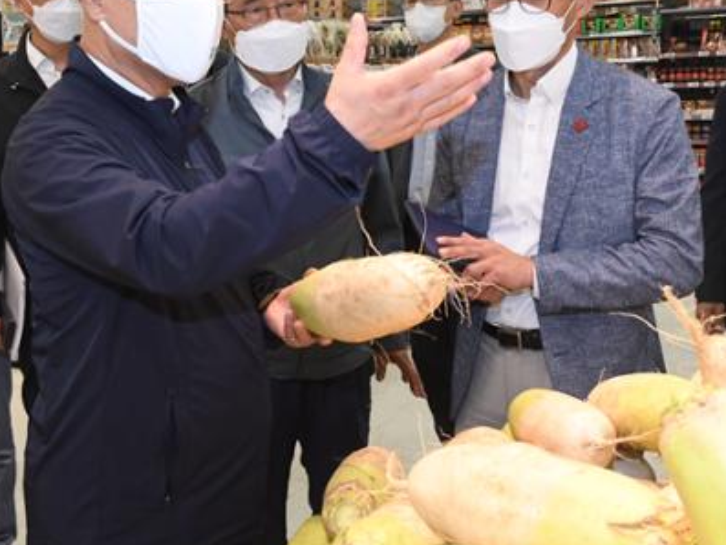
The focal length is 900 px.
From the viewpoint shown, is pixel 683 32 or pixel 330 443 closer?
pixel 330 443

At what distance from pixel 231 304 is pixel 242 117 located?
112 cm

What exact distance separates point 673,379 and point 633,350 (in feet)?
3.53

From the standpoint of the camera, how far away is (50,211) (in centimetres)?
129

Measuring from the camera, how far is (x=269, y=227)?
1.12 meters

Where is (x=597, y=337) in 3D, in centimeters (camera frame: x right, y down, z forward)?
(53, 15, 200)

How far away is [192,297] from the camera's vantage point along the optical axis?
1.32 m

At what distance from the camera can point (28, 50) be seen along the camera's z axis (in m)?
3.12

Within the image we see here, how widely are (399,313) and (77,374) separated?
19.4 inches

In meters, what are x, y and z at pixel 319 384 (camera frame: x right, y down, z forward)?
(-0.11, 0.30, 2.43)

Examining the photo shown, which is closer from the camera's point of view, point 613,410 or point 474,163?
point 613,410

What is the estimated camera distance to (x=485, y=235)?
6.95ft

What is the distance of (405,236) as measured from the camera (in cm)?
282

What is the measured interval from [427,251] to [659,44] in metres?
7.77

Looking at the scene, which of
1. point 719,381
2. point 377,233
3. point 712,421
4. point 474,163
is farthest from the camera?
point 377,233

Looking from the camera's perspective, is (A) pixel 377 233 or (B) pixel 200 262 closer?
(B) pixel 200 262

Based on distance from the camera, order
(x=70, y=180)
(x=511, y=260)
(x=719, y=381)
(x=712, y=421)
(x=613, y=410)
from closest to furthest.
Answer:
(x=712, y=421) → (x=719, y=381) → (x=613, y=410) → (x=70, y=180) → (x=511, y=260)

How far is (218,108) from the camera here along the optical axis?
2.54 meters

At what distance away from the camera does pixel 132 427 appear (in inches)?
55.3

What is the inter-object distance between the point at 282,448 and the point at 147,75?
1.15 m

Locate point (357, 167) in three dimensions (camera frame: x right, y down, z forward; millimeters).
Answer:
(-6, -129, 1111)

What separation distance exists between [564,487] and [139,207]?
0.69 meters

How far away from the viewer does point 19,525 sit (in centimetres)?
372
